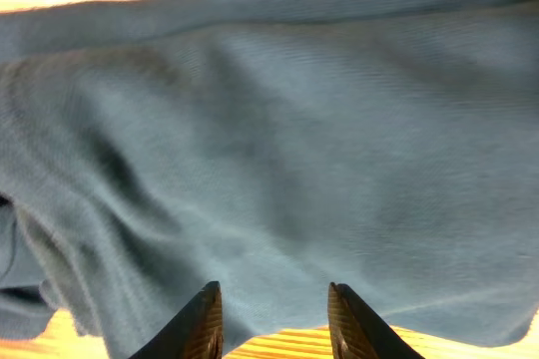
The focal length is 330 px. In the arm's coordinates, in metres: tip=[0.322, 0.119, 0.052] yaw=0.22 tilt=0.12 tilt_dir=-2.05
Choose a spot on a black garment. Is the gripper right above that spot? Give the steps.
Black garment: pixel (275, 148)
Going straight down, the gripper lands at: (293, 193)
Offset right in the image: about -0.008 m
Offset up in the image: about 0.020 m
Image right, in the arm's axes = (cos(yaw), sin(yaw)) = (cos(0.22), sin(0.22)) = (0.976, 0.218)
Image up, in the arm's axes = (-sin(yaw), cos(yaw)) = (-0.218, 0.976)
Move = offset right * image right + offset up * image up = -0.008 * (0.976, 0.218) + 0.020 * (-0.218, 0.976) = (-0.012, 0.018) m
Target = tip + move = (0.322, 0.119) + (-0.012, 0.018) = (0.310, 0.137) m
Length of the move = sqrt((-0.012)^2 + 0.018^2) = 0.022 m
Lined up (within 0.02 m)? 0.022 >= 0.02, so no
